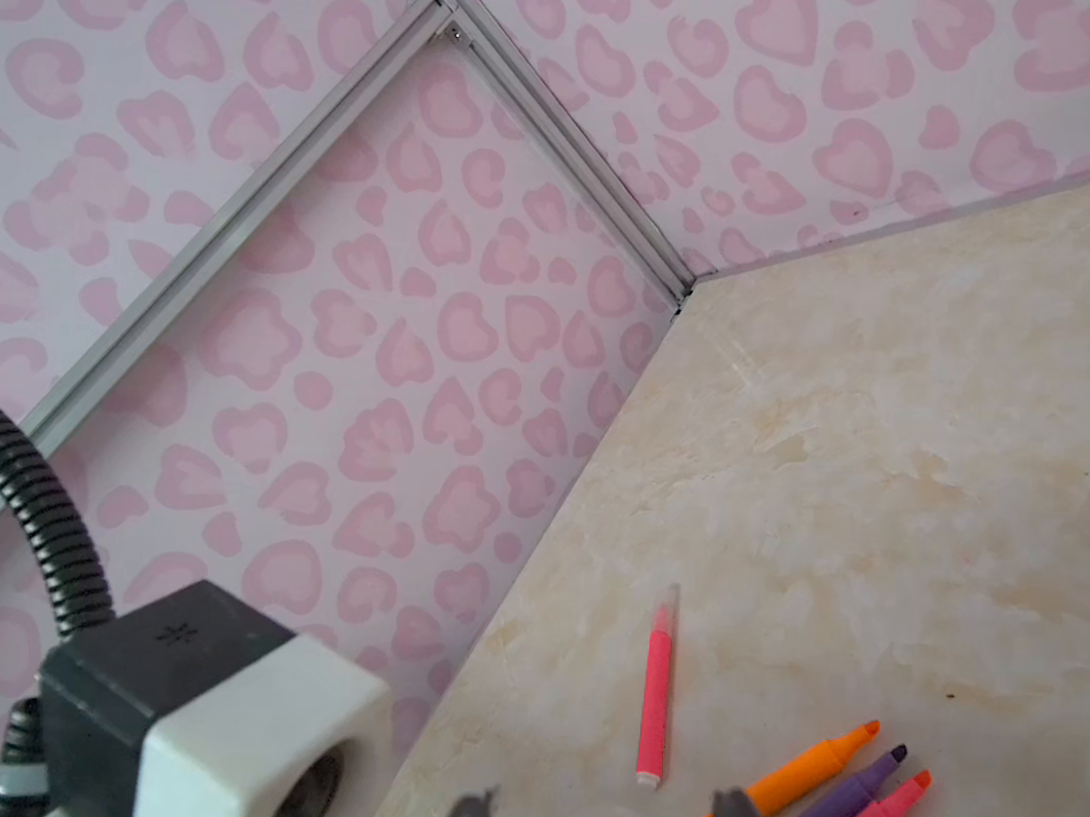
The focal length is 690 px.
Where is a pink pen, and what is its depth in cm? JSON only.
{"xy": [651, 750], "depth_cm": 42.5}
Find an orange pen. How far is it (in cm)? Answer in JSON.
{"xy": [829, 754], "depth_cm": 34.6}
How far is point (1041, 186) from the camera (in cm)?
51.1
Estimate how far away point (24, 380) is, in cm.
56.0
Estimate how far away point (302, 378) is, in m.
0.671
